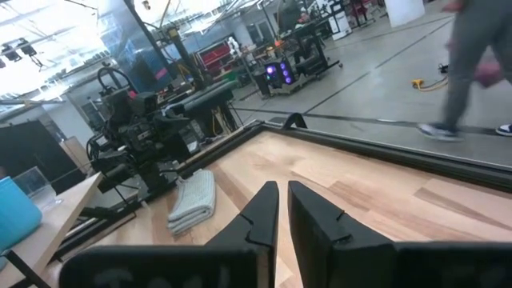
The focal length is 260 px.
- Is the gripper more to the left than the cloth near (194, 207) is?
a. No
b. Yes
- a. No
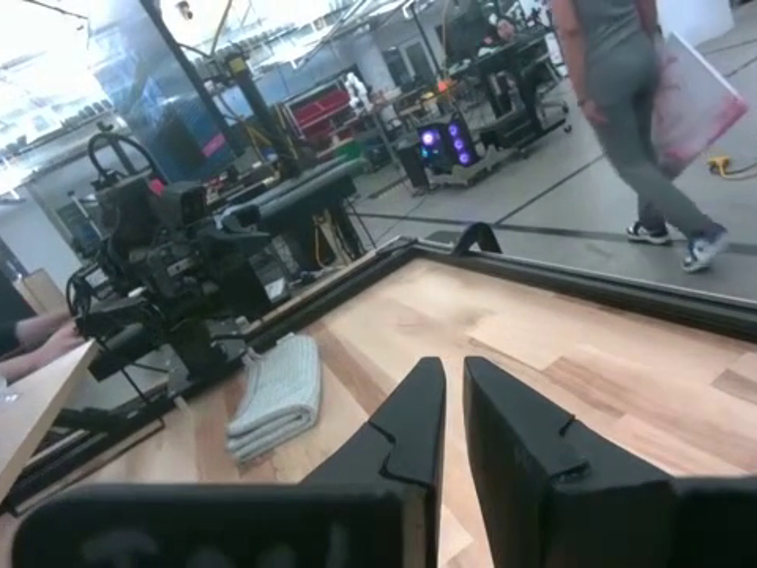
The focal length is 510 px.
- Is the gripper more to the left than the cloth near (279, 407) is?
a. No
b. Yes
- a. No
